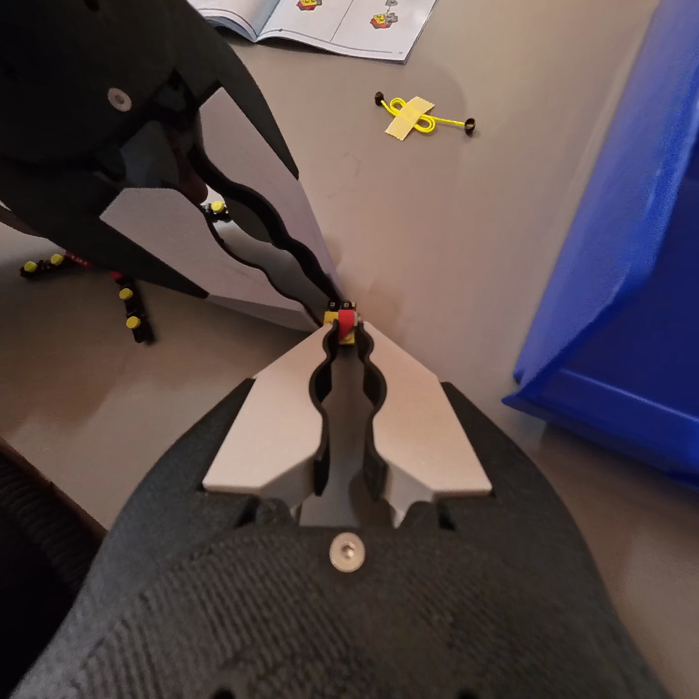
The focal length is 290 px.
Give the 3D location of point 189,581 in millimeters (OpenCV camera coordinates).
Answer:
(-25, 37, 46)

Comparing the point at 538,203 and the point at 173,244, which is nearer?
the point at 173,244

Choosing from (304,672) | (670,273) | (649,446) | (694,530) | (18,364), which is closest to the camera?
(304,672)

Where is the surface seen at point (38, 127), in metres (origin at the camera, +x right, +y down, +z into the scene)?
(-0.087, -0.062, 0.082)

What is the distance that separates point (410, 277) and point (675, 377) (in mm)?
133

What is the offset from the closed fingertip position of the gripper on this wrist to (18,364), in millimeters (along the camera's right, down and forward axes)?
(-232, 25, 53)

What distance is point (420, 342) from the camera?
0.162m

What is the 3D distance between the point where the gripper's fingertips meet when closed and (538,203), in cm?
13.0

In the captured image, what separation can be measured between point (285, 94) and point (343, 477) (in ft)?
0.901

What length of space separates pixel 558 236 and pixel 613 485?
0.417 feet

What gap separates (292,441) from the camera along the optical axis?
74 mm

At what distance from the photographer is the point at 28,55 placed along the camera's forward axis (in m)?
0.079

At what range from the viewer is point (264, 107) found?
0.118 metres

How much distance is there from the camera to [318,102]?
21.7 cm

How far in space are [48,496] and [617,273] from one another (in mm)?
298

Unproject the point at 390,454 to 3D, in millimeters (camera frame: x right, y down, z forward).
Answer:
(10, 25, 71)

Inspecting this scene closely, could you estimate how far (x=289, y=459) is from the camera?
0.069 m

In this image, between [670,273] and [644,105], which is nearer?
[644,105]

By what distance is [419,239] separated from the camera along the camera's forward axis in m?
0.177

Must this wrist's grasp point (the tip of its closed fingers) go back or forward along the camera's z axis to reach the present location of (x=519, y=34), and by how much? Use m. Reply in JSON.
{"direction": "forward", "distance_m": 0.047}

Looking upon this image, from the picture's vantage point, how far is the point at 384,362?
4.05 inches

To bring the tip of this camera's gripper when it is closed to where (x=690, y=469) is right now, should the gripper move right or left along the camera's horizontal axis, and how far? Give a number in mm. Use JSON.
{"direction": "right", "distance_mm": 107}

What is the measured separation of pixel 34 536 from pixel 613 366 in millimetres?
341

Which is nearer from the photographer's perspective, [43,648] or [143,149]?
[143,149]

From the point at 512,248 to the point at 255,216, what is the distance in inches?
5.54

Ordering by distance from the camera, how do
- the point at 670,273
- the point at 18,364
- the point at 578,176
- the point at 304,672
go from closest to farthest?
the point at 304,672 → the point at 670,273 → the point at 578,176 → the point at 18,364

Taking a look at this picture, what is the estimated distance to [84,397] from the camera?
0.623ft
